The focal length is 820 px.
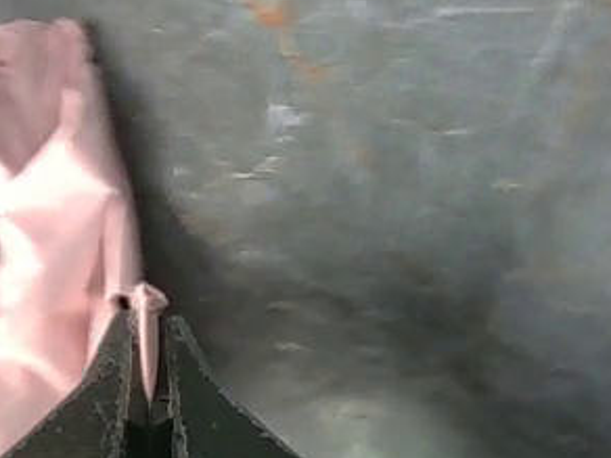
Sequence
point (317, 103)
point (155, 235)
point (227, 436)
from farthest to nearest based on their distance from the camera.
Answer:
point (155, 235) > point (317, 103) > point (227, 436)

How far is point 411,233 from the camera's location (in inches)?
5.17

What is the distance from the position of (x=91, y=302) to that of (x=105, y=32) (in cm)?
7.3

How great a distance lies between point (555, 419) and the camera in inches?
4.47

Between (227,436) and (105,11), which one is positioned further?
(105,11)

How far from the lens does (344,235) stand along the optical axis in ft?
0.469

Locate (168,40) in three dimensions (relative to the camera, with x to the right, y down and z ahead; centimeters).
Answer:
(-3.1, -4.3, 18.5)

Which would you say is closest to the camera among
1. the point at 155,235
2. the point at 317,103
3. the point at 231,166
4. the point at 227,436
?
the point at 227,436

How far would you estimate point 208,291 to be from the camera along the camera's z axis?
0.178 m

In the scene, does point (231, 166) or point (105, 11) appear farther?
point (105, 11)

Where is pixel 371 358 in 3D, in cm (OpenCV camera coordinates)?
(1.0, 2.2, 14.0)

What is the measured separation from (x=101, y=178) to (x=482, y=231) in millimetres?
100

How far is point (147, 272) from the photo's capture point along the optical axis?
0.200m

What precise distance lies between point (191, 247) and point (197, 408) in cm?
8.7

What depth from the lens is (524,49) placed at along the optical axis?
4.46 inches

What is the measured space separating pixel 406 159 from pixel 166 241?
0.080 m

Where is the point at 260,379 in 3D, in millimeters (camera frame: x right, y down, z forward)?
(-9, 30, 166)

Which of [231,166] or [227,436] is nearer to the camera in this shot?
[227,436]

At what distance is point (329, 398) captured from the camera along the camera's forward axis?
0.149 meters

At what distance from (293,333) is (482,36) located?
65 mm

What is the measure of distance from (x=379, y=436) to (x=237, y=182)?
0.189ft

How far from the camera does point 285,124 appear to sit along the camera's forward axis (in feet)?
0.505

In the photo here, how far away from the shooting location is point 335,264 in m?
0.145
